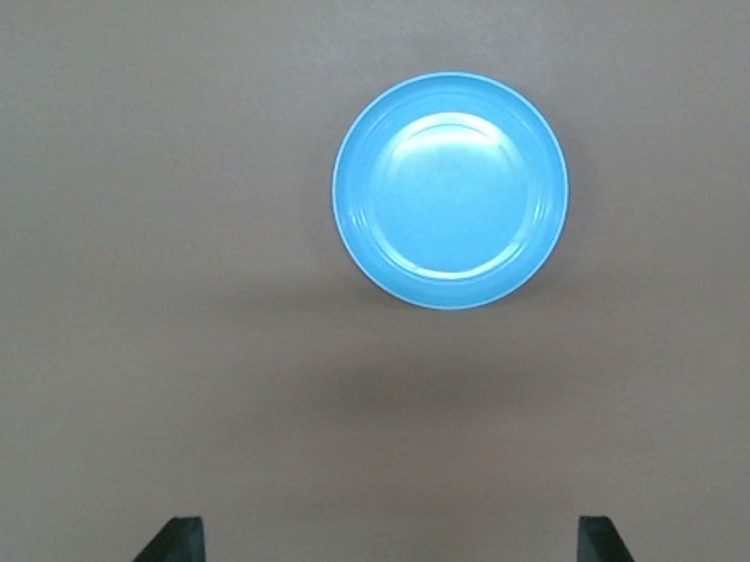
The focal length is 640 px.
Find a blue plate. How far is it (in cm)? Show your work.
Position in the image: (451, 190)
Edge pixels: (334, 191), (567, 191)
Span in the image = 567 - 334 = 233 px
Physical span: about 19.6 cm
Depth = focal length * physical span / span in the image = 640 * 19.6 / 233 = 53.8 cm
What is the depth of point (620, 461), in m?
0.605
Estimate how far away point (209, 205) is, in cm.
54.8
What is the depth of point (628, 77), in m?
0.534
